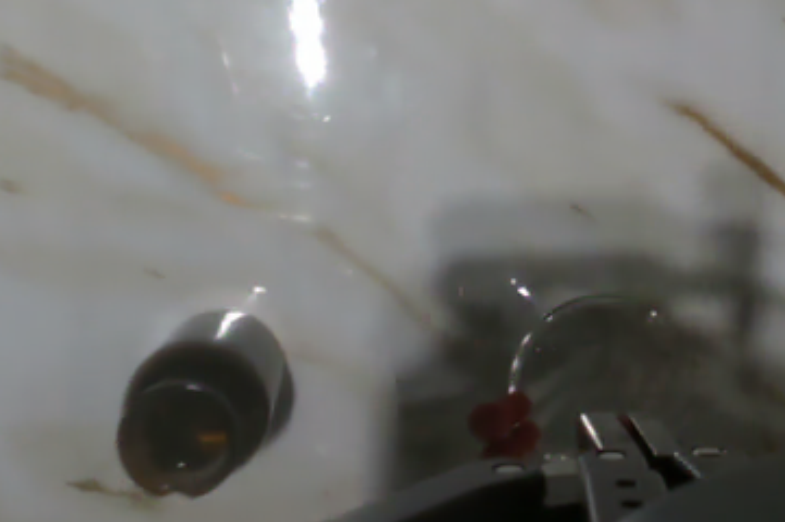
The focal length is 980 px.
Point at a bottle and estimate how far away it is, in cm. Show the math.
Location: (209, 392)
Opposite edges: (153, 356), (251, 455)
Span in the image = √((251 − 153)² + (455 − 356)²) = 139 px
Actual span ≈ 5.4 cm
Depth = focal length × actual span / span in the image = 980 × 5.4 / 139 = 38.1 cm
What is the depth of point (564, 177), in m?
0.455
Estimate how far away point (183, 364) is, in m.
0.363
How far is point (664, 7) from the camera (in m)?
0.451
